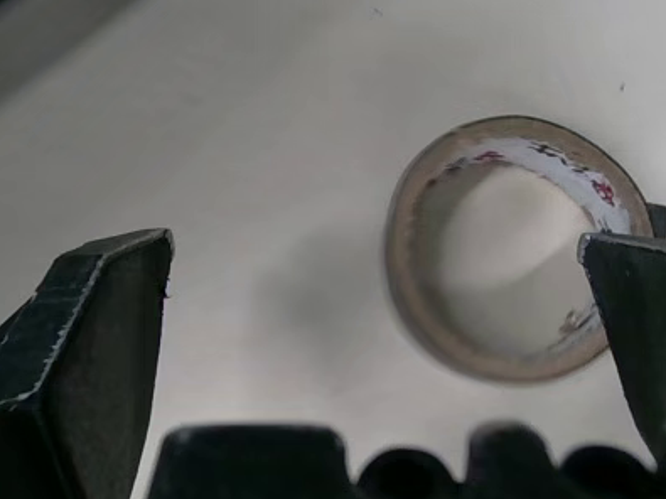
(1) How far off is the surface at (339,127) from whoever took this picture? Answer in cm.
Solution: 13.0
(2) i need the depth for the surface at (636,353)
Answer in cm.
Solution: 9.2
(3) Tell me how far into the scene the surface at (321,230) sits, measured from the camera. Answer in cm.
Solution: 12.7
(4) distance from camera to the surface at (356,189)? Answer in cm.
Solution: 12.8
